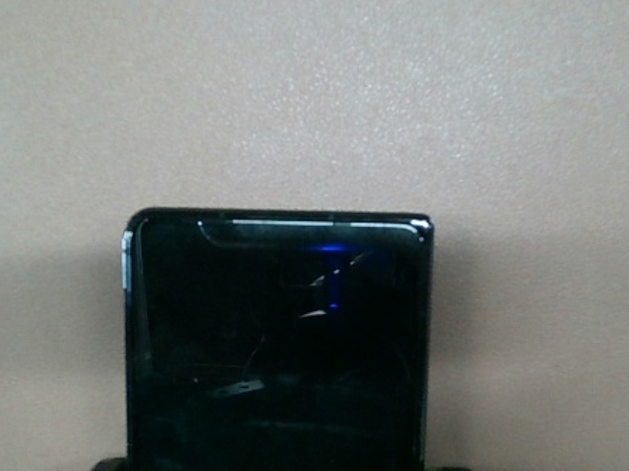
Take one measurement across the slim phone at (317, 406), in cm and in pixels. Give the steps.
Physical size ≈ 6.9 cm
Opposite edges: (126, 406), (425, 406)
Apparent size = 425 − 126 = 299 px
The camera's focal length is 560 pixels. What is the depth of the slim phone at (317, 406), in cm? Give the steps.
Depth = focal length × physical size ÷ apparent size = 560 × 6.9 ÷ 299 = 12.9 cm
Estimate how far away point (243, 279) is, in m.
0.124
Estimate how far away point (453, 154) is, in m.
0.131
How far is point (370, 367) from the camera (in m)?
0.125
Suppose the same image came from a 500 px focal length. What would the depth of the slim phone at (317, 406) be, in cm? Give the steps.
Depth = focal length × physical size ÷ apparent size = 500 × 6.9 ÷ 299 = 11.5 cm
